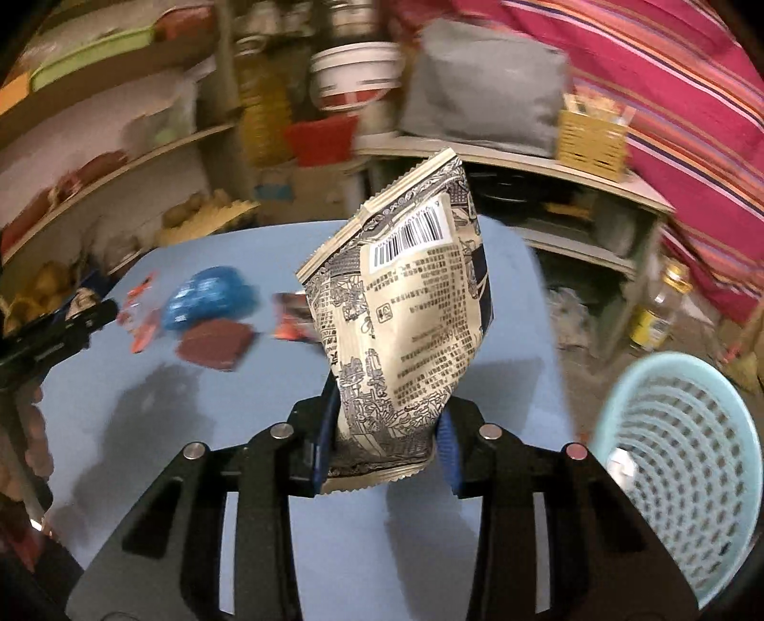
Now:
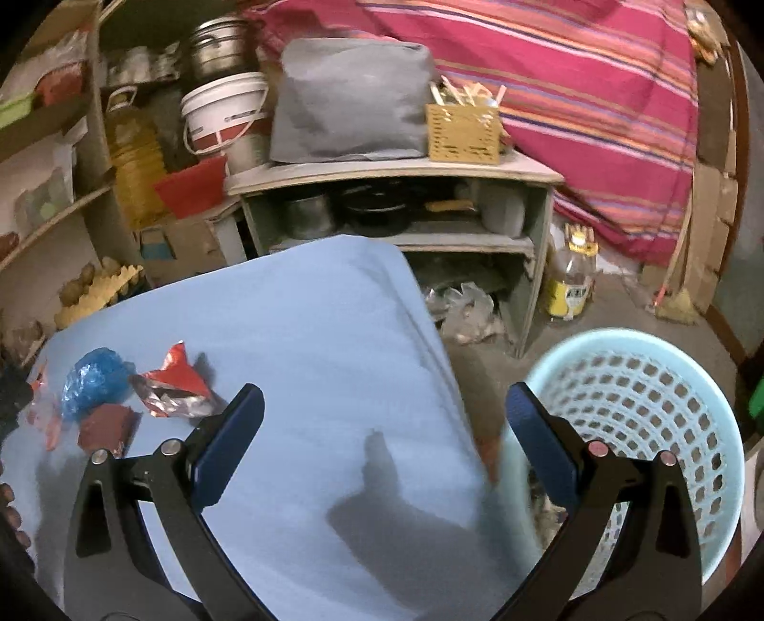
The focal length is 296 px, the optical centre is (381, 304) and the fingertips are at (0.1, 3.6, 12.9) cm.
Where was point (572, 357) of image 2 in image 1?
[659, 369]
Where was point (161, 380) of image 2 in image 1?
[303, 303]
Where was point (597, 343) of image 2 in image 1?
[676, 364]
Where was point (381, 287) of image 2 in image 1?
[518, 276]
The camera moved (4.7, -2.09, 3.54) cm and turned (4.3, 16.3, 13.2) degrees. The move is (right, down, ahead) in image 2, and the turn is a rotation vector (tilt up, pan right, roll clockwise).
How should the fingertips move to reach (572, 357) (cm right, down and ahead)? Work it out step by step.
Match in image 1: (659, 369)
Lens distortion: too large to triangulate
Depth by eye ≈ 20.2 cm
Right of the camera ≈ 15.6 cm
Down from the camera ≈ 4.3 cm
Offset = (right, down, depth) − fingertips = (15.6, 4.3, 20.2) − (0.1, 3.6, 12.9) = (15.5, 0.7, 7.3) cm
If I closed now, would that point be between the fingertips? no
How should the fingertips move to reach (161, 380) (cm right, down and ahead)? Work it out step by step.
Match in image 1: (303, 303)
Lens distortion: too large to triangulate
Depth by eye ≈ 17.5 cm
Right of the camera ≈ -16.9 cm
Down from the camera ≈ 5.9 cm
Offset = (right, down, depth) − fingertips = (-16.9, 5.9, 17.5) − (0.1, 3.6, 12.9) = (-17.0, 2.3, 4.6) cm
If I closed now, would that point be between the fingertips? no
